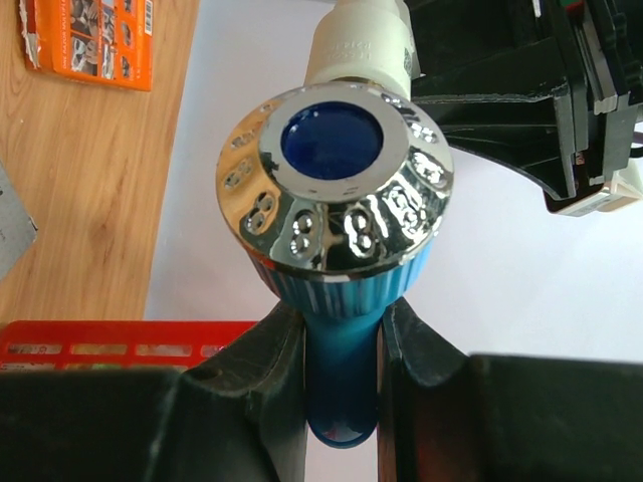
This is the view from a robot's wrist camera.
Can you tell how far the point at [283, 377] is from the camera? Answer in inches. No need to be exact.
About 3 in
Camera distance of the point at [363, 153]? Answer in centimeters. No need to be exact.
About 8 cm
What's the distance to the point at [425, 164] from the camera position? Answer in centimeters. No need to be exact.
About 8 cm
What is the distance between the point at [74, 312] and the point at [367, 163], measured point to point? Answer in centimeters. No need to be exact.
About 47 cm
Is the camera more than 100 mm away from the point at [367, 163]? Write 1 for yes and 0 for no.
0
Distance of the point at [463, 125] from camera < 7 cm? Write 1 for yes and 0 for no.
0
